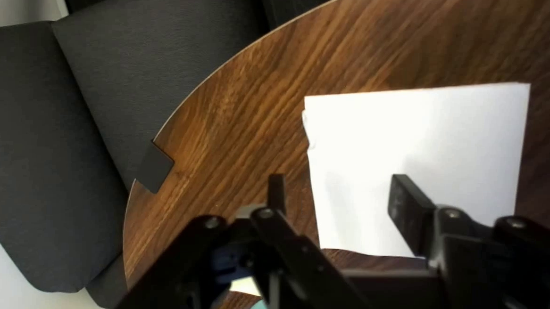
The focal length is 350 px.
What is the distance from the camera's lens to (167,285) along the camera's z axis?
88 mm

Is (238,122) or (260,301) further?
(260,301)

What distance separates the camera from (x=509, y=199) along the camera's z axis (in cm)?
20.0

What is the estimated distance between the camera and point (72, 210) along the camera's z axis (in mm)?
1214

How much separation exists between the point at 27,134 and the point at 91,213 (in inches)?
13.74

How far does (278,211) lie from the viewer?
0.13m

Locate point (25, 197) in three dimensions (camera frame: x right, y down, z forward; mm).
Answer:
(-812, 139, 1121)

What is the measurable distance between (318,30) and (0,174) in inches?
48.96

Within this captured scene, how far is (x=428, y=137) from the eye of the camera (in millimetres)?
202

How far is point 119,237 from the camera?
1.37m

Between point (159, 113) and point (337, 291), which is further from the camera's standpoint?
point (159, 113)

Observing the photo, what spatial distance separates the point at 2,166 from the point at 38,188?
12.0cm

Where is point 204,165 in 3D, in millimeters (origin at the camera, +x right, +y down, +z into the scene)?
(-57, 9, 281)

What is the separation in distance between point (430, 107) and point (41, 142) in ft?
4.16

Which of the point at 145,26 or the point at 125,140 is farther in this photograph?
the point at 125,140

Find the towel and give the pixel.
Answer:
(412, 144)

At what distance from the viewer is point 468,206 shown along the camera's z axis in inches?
8.29

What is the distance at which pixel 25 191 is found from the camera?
1115mm
